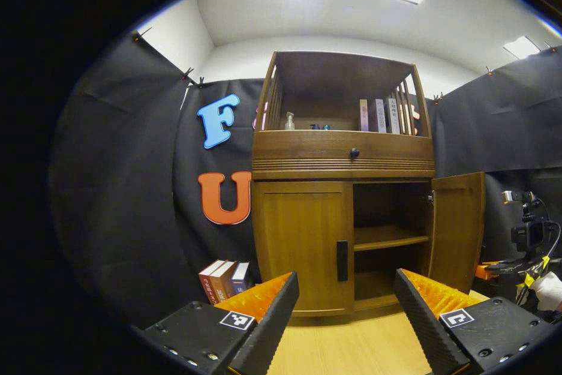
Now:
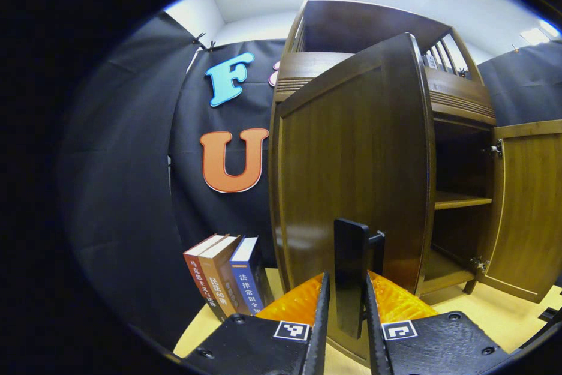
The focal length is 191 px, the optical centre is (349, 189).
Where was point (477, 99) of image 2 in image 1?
[416, 155]
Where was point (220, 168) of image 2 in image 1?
[216, 204]
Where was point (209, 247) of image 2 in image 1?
[215, 269]
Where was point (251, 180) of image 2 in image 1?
[242, 215]
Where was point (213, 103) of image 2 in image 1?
[206, 145]
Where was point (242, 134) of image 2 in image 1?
[232, 176]
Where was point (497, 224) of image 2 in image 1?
[430, 258]
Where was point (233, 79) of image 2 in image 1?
[222, 122]
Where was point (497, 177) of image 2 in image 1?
[431, 220]
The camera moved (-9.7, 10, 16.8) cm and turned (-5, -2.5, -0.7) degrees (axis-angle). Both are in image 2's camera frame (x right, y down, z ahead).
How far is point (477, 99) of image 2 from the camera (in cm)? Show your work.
Same point in image 1: (416, 155)
Lens distortion: too large to triangulate
Estimated depth ≈ 35.5 cm
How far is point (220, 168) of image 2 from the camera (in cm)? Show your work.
Same point in image 1: (216, 204)
Lens distortion: too large to triangulate
Estimated depth ≈ 64.9 cm
